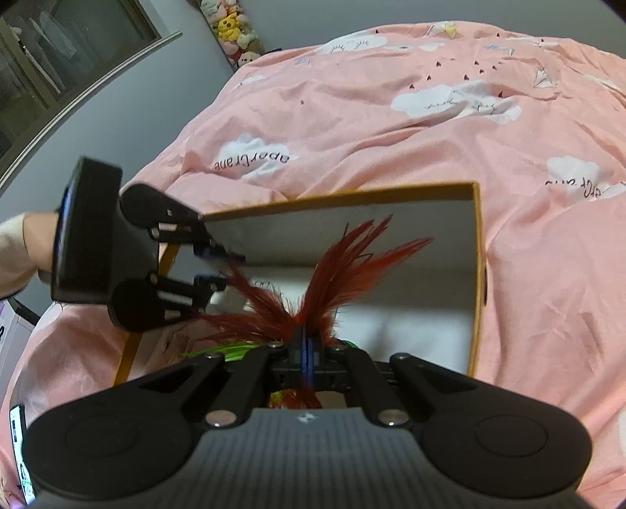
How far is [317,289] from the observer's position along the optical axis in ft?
0.44

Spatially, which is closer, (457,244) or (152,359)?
(457,244)

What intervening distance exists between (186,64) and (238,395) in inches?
81.17

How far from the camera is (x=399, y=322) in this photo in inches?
9.60

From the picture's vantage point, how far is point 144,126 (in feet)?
4.38

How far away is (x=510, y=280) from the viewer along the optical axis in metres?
0.20

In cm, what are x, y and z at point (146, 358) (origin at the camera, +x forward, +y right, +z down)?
(26.1, -16.8, 9.8)

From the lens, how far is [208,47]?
155.4cm

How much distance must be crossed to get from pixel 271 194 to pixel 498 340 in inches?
13.56

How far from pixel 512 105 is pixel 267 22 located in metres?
1.88

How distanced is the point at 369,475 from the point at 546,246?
10.00 inches

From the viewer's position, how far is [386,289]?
0.866 feet

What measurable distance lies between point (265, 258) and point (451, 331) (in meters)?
0.20

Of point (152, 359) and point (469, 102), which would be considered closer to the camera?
point (152, 359)

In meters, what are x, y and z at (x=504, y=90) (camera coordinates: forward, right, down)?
(0.377, 0.358, -0.316)

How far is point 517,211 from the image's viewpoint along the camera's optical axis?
0.24 meters

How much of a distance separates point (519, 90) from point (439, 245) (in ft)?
1.53

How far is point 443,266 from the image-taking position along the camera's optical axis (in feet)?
0.75

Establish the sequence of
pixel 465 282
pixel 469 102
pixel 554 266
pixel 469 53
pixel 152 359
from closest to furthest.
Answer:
1. pixel 554 266
2. pixel 465 282
3. pixel 152 359
4. pixel 469 102
5. pixel 469 53

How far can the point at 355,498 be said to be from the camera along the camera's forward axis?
35 mm

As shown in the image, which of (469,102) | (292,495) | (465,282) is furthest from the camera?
(469,102)

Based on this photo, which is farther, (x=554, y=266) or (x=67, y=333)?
(x=67, y=333)

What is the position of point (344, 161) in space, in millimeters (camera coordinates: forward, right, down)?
(372, 48, -134)
